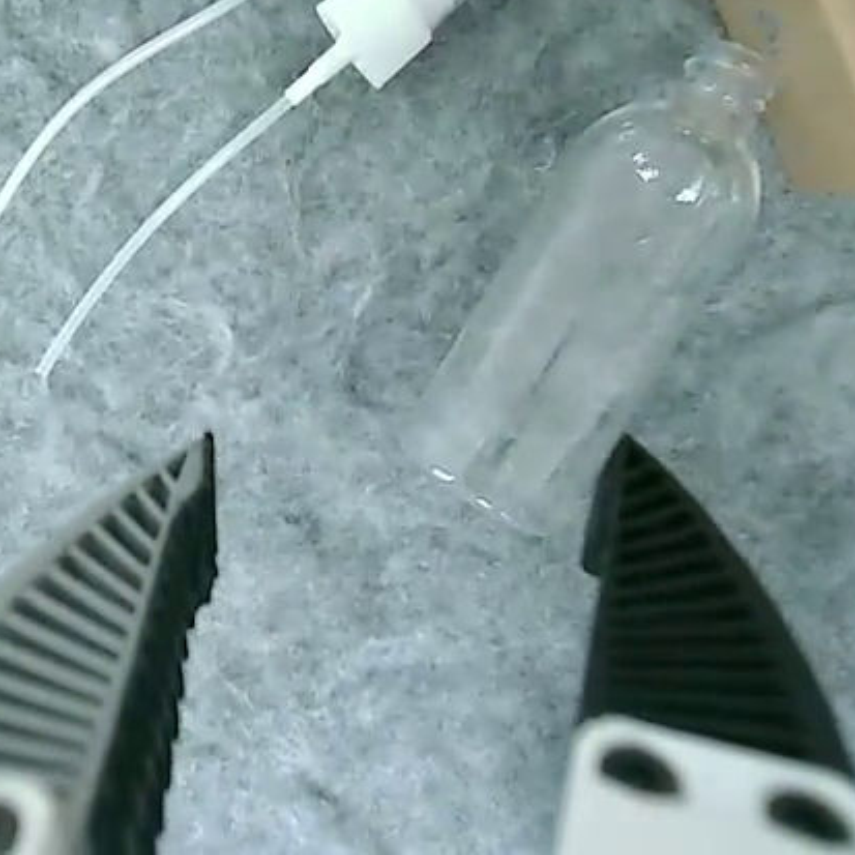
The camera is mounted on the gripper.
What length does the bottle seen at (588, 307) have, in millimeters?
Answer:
about 119 mm
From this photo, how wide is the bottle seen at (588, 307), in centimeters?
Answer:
about 4.3 cm
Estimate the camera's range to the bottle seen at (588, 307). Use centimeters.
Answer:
about 22.2 cm
